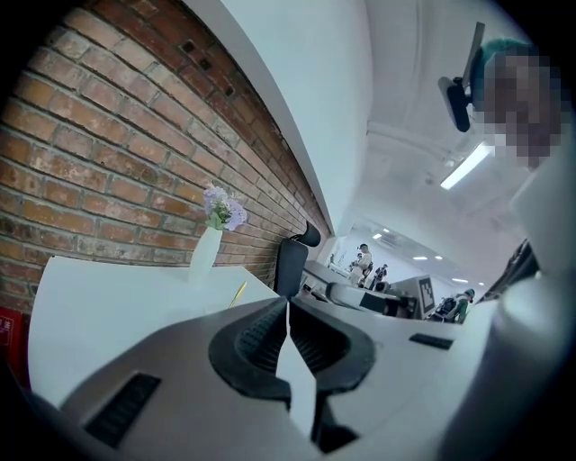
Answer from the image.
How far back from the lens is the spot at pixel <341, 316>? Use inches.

Approximately 2.9 inches.

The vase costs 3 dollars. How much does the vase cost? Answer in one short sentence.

The vase costs 3 dollars.

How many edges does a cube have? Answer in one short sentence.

A cube has 12 edges.

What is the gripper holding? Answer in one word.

Nothing

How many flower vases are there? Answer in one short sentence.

There is one flower vase.

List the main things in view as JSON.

["brick wall", "white table", "white vase", "purple flowers", "black gripper fingers", "ceiling lights", "people"]

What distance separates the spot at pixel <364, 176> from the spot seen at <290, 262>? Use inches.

122.6 inches

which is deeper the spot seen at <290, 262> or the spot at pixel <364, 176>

The spot at pixel <364, 176>, it's more distant.

